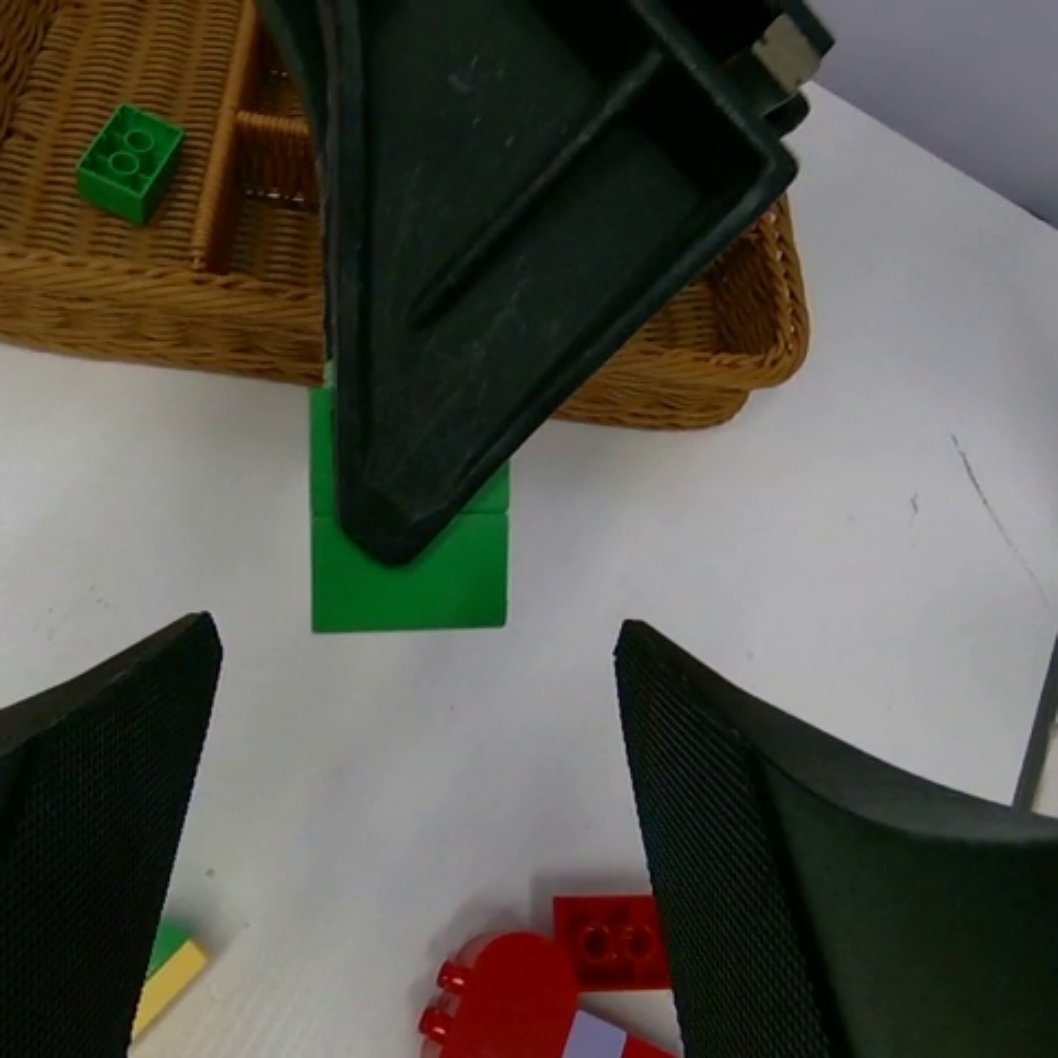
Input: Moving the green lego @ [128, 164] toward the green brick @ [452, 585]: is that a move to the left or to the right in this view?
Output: right
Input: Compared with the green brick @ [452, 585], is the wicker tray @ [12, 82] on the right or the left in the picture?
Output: left
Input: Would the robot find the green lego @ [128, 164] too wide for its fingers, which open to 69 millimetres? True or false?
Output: false
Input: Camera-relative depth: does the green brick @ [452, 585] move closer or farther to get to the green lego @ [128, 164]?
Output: farther
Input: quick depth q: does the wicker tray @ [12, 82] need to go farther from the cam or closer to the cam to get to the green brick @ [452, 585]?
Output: closer
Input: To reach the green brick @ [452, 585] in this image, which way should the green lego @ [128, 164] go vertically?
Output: down
